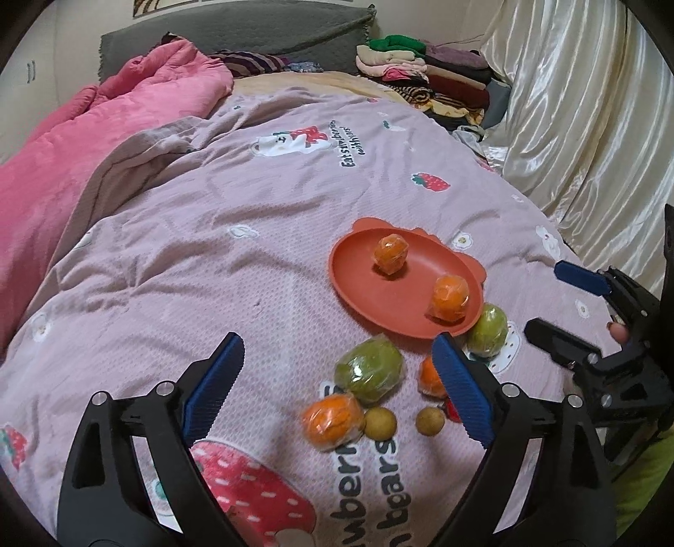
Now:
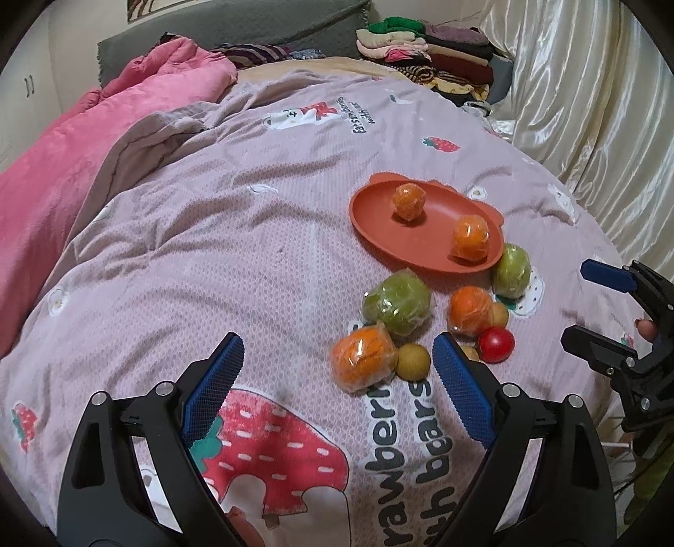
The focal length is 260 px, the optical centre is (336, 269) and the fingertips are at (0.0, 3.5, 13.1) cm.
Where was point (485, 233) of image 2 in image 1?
[464, 296]
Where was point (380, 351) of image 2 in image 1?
[347, 421]
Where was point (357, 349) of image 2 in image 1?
[325, 418]
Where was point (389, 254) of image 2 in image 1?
[365, 317]
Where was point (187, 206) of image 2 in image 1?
[166, 247]
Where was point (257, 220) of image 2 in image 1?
[236, 267]
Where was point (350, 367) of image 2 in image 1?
[319, 433]
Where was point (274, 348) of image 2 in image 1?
[249, 406]
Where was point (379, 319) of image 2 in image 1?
[349, 388]
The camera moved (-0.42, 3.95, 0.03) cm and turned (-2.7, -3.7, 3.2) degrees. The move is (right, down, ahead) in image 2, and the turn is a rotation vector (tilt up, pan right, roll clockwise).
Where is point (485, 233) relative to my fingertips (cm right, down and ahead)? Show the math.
Match in image 1: (464, 296)
Lens distortion: too large to triangulate
Depth by eye ≈ 20.1 cm
Right of the camera ≈ 13.2 cm
Down from the camera ≈ -3.1 cm
From the fingertips = (right, down, depth) - fingertips = (13.2, -3.1, 20.1) - (0.0, 3.5, 13.1) = (13.2, -6.6, 7.0) cm
Would the fingertips close on that exact spot? no
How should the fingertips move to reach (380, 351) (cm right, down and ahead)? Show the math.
Match in image 1: (347, 421)
Lens distortion: too large to triangulate
Depth by eye ≈ 14.6 cm
Right of the camera ≈ 2.6 cm
Down from the camera ≈ 4.9 cm
From the fingertips = (right, down, depth) - fingertips = (2.6, 4.9, 14.6) - (0.0, 3.5, 13.1) = (2.6, 1.4, 1.5) cm
Would the fingertips close on that exact spot? maybe
